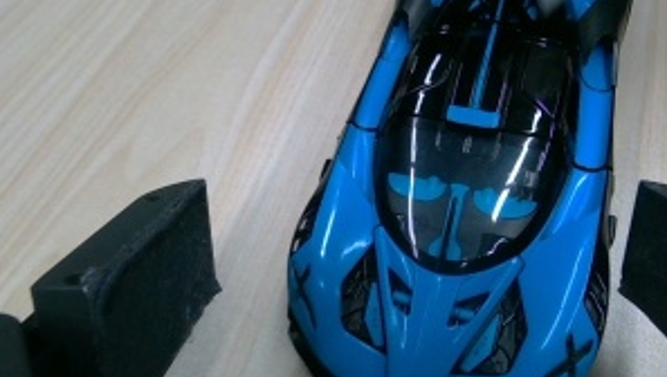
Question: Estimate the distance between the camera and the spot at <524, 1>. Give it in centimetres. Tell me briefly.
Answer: The depth is 10.2 centimeters.

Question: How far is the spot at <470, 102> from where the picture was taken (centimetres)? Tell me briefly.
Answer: 9.6 centimeters from the camera.

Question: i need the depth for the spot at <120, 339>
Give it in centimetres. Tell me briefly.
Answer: Somewhere near 6.8 centimeters.

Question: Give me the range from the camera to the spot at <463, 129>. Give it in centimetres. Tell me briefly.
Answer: It's about 9.9 centimeters away.

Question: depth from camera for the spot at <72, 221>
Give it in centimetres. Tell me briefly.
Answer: The depth is 15.6 centimeters.

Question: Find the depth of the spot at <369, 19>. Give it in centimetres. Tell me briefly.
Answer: Maybe 17.2 centimeters.

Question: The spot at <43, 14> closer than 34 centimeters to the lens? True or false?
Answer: true

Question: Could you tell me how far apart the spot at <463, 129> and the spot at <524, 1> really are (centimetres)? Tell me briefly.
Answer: About 3.3 centimeters.

